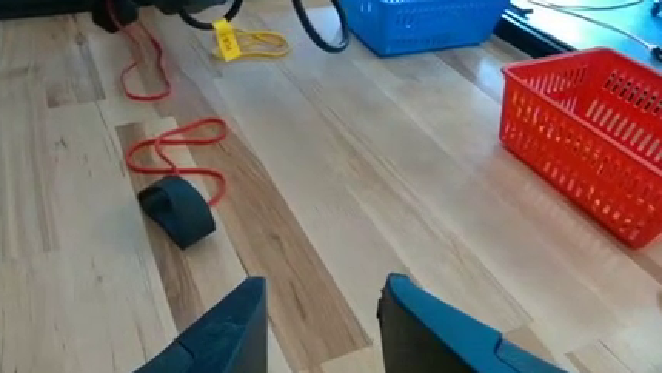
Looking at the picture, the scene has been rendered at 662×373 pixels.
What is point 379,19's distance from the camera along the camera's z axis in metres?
0.471

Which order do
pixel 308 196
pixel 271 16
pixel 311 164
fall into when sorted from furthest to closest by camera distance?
1. pixel 271 16
2. pixel 311 164
3. pixel 308 196

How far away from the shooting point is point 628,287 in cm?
29.9

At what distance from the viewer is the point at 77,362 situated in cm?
21.5

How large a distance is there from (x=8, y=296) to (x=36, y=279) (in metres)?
0.015

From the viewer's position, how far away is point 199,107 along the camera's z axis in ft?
1.281

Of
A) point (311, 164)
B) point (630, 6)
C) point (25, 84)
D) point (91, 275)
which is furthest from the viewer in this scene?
point (630, 6)

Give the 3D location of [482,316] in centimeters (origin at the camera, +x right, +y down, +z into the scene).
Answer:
(7.9, 6.9, 26.8)

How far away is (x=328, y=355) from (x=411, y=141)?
19.9cm

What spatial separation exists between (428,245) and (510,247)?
51mm

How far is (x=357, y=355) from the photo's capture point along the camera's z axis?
0.240m

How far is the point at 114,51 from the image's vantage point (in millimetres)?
447

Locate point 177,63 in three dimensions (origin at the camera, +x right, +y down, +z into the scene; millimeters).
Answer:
(-138, -109, 442)

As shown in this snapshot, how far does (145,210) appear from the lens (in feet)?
0.956

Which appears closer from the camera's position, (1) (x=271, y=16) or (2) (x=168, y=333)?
(2) (x=168, y=333)

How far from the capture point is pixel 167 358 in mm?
65

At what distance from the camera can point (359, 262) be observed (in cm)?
28.6

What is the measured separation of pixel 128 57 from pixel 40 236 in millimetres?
224

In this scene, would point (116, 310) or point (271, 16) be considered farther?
point (271, 16)

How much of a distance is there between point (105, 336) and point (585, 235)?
0.950 feet

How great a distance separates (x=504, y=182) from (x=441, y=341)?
0.307 metres

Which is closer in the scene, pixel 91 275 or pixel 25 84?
pixel 91 275

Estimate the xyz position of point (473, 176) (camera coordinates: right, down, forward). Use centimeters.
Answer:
(9.9, -0.6, 36.2)
